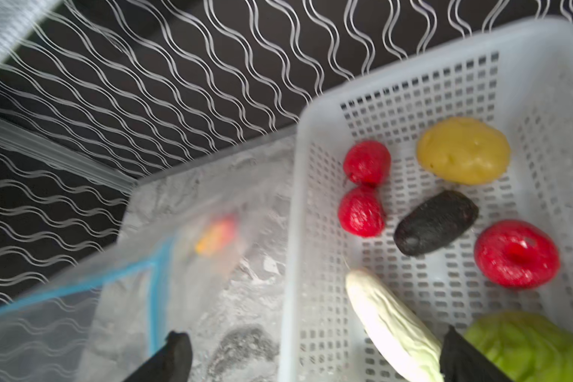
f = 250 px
the white perforated plastic basket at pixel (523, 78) target offset from the gripper tips (centimeters; positive means left and up and forward) = -20.6, 7.9, 20.8
the white long vegetable horizontal side vs hand = right
fingertips → the round red toy fruit at pixel (515, 251) (centimeters) = 21.1
